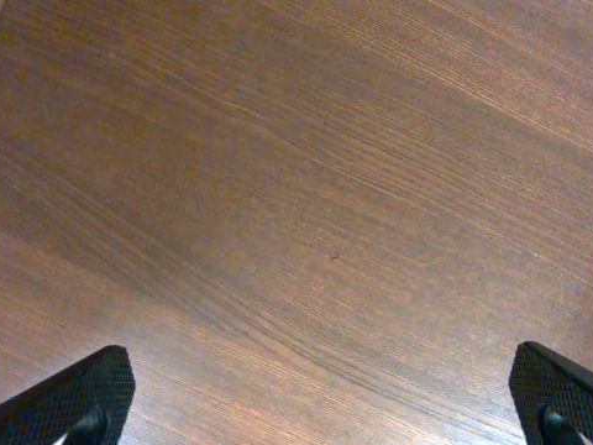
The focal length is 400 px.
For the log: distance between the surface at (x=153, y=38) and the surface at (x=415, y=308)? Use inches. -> 12.9 in
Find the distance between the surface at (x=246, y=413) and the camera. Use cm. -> 35.4 cm
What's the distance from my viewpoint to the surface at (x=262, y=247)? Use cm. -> 35.3 cm
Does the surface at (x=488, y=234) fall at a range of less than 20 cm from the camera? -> No
